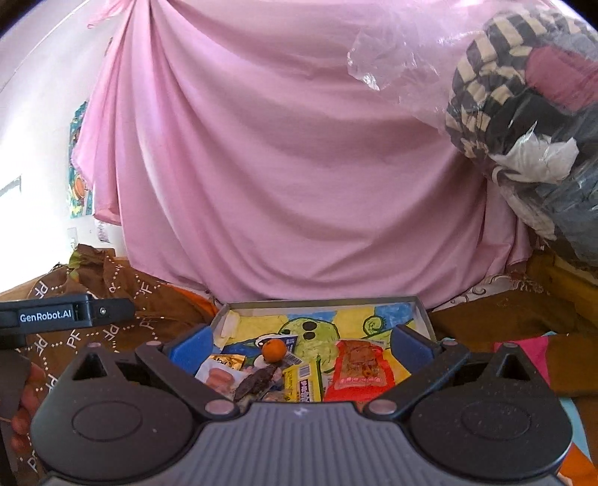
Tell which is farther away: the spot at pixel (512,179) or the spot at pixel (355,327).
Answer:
the spot at pixel (355,327)
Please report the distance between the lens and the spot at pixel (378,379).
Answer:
~293 millimeters
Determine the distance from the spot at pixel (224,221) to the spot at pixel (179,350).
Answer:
~438 millimeters
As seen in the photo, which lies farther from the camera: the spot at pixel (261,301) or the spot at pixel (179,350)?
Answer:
the spot at pixel (261,301)
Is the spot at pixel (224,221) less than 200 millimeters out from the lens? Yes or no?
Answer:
no
